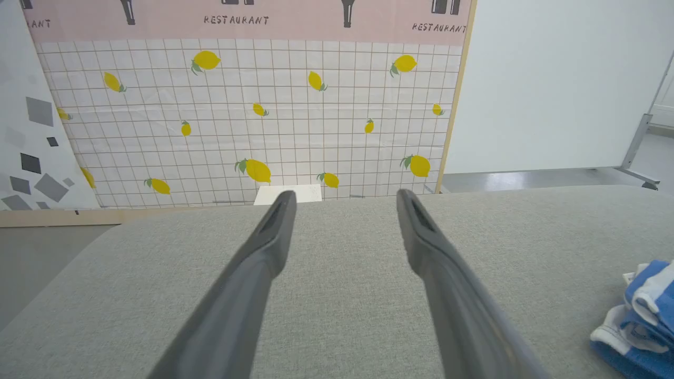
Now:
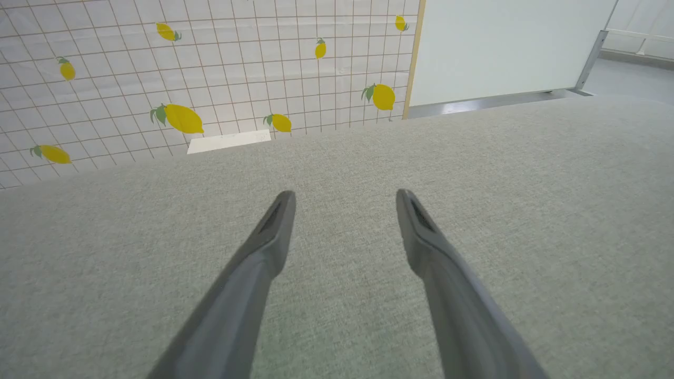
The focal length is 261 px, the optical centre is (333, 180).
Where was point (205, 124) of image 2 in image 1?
[272, 176]
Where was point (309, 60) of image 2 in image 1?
[359, 134]
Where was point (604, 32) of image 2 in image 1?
[648, 116]
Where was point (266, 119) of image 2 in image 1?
[319, 176]
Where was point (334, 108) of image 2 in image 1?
[375, 171]
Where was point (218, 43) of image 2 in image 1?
[293, 119]
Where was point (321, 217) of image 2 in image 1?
[354, 256]
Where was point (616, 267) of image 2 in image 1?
[532, 312]
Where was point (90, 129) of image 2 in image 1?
[190, 171]
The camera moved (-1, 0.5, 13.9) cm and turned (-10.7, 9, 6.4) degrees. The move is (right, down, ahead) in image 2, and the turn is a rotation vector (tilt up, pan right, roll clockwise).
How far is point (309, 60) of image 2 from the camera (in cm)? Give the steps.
Match in image 1: (359, 134)
Lens distortion: small
With the camera's turn undone = (359, 134) rotated by (10.7, -9, -6.4) degrees = (310, 81)
Shift in y = 81 - 60 = 21 px
Pixels from centre = 81 - 180 = -99 px
Depth = (focal length * move down - pixels from centre * move ahead) / shift = (261 * 0.5 - (-99) * 13.9) / 21 = (130.5 - (-1376.1)) / 21 = 1506.6 / 21 = 71.7 cm
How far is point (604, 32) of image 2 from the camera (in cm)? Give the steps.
Match in image 1: (648, 116)
Lens distortion: too large to triangulate
Depth: about 115.0 cm
